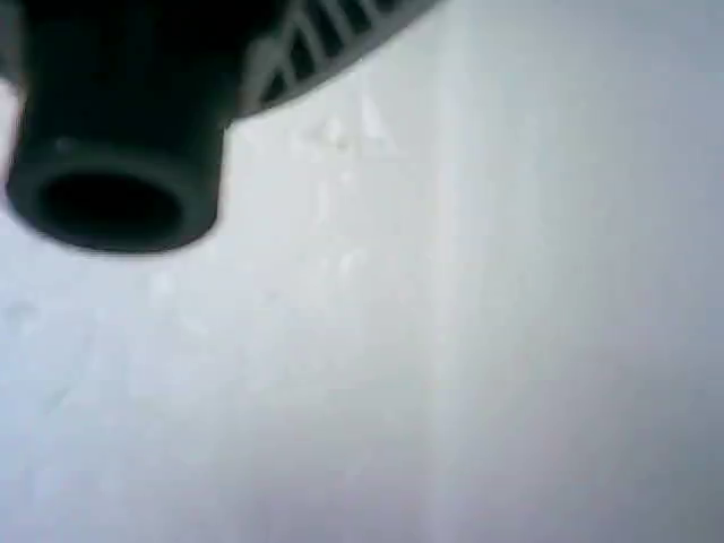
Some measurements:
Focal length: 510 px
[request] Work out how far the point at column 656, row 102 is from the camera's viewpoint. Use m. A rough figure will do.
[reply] 0.20 m
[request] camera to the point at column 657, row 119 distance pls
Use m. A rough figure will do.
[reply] 0.21 m
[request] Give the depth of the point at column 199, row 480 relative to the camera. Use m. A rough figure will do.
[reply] 0.25 m
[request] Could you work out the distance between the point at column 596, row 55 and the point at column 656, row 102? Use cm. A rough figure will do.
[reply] 3 cm
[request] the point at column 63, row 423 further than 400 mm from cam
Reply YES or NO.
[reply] NO
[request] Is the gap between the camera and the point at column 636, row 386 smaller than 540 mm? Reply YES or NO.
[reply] YES
